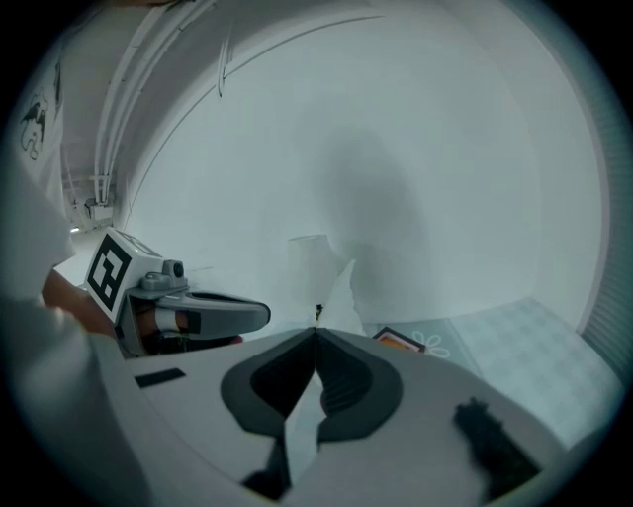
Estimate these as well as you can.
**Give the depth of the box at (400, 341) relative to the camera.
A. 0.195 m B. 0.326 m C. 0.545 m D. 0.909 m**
B. 0.326 m

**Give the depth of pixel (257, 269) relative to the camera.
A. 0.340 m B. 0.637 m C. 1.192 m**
B. 0.637 m

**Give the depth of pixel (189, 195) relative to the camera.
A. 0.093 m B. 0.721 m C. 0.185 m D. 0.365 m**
B. 0.721 m

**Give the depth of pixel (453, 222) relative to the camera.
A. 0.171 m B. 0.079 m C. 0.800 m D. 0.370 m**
D. 0.370 m

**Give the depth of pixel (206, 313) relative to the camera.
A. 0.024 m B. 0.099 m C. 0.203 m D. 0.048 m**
B. 0.099 m

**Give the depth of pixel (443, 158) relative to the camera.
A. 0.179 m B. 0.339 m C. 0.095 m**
B. 0.339 m

